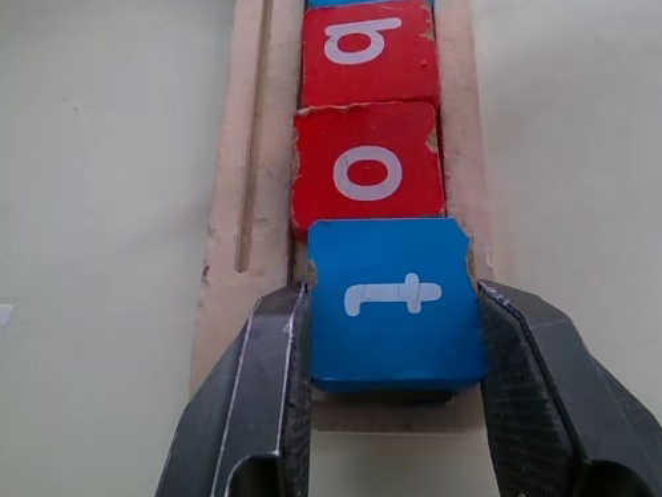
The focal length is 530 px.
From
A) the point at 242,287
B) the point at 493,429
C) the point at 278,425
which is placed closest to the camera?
the point at 278,425

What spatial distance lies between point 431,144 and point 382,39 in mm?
30

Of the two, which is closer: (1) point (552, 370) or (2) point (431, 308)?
(1) point (552, 370)

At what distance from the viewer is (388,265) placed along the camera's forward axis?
9.7 cm

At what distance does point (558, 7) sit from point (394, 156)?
0.078m

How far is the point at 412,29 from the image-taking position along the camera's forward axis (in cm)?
12.3

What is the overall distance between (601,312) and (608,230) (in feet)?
0.066

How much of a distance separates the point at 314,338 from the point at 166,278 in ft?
0.138

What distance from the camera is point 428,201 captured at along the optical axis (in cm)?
10.4

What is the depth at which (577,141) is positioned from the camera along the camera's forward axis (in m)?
0.130

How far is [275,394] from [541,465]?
3.4 cm

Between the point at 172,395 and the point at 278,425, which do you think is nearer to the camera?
the point at 278,425

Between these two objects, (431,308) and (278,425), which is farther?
(431,308)

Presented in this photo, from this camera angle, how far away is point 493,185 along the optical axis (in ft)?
0.411

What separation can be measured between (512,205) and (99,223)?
9.7 cm

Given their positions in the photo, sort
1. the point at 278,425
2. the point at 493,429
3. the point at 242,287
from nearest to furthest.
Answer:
the point at 278,425, the point at 493,429, the point at 242,287

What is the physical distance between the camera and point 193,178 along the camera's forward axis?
12.7 cm

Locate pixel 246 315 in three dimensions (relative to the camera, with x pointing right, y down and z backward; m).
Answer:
(-0.018, 0.014, -0.109)

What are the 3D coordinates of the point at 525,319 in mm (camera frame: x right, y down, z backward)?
(28, 10, -76)

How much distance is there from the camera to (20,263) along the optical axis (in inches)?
4.69

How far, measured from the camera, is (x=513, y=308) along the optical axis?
8.0cm

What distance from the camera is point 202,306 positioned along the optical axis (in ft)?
0.361

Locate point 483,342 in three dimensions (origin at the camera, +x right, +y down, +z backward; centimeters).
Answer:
(2.6, 1.6, -8.9)
